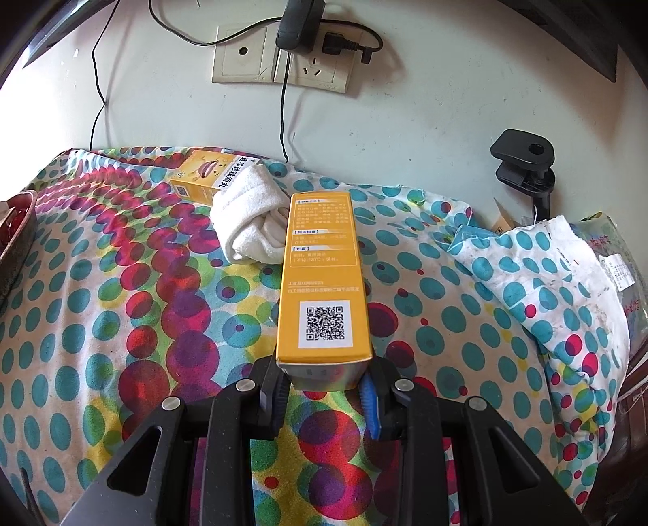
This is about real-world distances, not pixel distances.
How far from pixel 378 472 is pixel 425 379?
0.224 feet

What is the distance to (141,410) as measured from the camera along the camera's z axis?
93 mm

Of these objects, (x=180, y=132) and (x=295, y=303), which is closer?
(x=295, y=303)

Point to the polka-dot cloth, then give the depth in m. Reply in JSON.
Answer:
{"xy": [121, 304], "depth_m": 0.134}

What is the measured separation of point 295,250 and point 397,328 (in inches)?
4.10

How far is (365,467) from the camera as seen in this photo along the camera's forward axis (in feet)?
0.307

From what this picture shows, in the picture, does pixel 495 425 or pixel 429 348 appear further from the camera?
pixel 429 348

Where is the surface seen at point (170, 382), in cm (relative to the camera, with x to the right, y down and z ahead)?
(-8.6, 6.0, 11.1)

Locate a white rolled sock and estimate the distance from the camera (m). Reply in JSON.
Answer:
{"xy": [251, 218], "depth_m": 0.150}

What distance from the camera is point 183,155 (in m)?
0.282

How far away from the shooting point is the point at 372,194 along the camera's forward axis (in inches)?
11.65

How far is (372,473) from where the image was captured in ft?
0.304

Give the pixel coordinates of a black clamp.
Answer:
(524, 161)

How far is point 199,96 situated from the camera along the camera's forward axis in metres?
0.236

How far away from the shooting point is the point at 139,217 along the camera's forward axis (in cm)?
19.7

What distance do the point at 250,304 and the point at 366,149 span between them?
0.231m

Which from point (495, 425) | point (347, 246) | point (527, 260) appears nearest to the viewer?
point (495, 425)

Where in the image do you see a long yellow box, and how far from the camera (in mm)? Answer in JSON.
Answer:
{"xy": [324, 278], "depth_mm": 88}

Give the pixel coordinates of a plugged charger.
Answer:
(299, 24)

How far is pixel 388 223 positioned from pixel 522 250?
157mm

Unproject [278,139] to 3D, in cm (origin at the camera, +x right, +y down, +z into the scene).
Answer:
(-5.8, -17.1, 27.8)

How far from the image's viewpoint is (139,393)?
0.099 m
